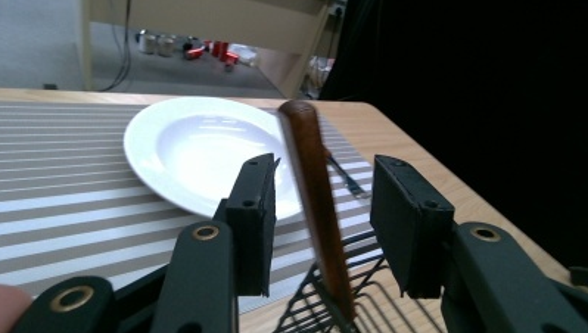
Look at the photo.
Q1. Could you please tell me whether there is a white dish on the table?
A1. Yes, there is.

Q2. How much distance lies between the plate near (196, 148) and point (5, 190), point to point (inches)?
A2. 6.8 inches

Q3. Camera-to-plate near (196, 148) range (inches)?
A3. 14.7 inches

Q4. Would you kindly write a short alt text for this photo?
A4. A dark two-fingered gripper reaches around a brown wooden handle above a black wire rack, with a white plate on a table behind.

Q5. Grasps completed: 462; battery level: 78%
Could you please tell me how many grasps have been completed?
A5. 462 grasps

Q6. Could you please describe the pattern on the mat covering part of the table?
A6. It has alternating grey and white stripes of varying widths.

